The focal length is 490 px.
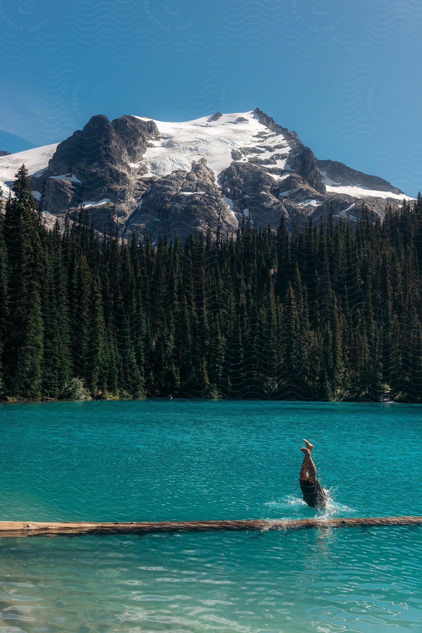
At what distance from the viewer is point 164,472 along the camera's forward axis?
23859 millimetres

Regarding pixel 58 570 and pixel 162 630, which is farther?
pixel 58 570

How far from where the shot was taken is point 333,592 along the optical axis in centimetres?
1066

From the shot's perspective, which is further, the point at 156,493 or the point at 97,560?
the point at 156,493

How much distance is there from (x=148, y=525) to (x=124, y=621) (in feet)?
13.6

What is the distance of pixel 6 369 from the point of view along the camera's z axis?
60.6 m

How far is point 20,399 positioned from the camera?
6091cm

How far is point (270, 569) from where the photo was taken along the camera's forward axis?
11.8 meters

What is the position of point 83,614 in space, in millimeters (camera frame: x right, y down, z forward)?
(-2352, 5478, 9094)

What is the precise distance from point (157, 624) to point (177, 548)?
4.06 m

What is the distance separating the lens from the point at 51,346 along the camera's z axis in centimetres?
6738

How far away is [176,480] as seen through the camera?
21.8 metres

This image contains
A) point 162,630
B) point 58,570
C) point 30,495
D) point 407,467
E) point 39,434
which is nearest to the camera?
point 162,630

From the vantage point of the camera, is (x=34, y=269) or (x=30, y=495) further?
(x=34, y=269)

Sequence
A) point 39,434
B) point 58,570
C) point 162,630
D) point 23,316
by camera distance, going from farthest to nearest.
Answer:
point 23,316 > point 39,434 > point 58,570 > point 162,630

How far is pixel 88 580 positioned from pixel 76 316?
69.9m

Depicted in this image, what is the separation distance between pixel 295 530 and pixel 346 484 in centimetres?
830

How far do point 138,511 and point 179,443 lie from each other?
17.4 metres

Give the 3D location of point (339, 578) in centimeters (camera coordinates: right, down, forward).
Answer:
(296, 605, 1142)

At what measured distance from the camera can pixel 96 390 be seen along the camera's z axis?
74.9 meters

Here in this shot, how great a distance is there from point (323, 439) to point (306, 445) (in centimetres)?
2285

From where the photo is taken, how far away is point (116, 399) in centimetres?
7638

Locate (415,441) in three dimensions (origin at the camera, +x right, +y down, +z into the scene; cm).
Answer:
(1567, 957, 3794)
